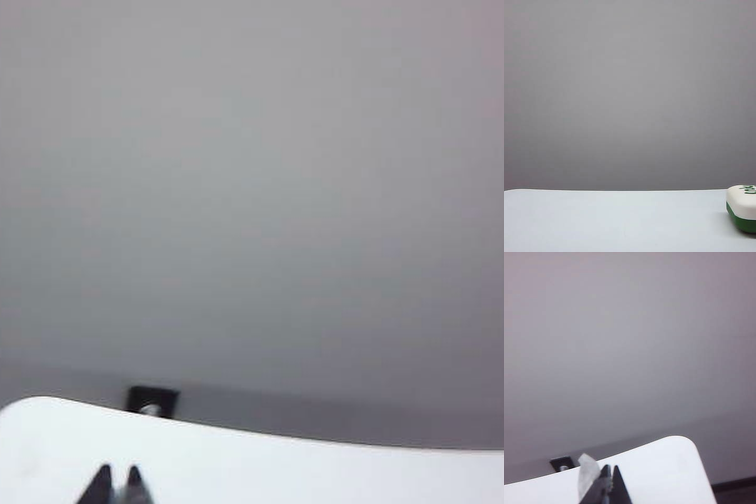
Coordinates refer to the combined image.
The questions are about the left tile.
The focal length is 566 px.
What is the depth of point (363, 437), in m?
1.111
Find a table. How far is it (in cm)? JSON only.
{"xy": [323, 495], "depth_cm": 53.2}
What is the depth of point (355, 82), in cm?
74.4
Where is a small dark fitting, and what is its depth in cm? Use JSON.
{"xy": [152, 399], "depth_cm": 104.5}
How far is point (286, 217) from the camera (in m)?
0.850
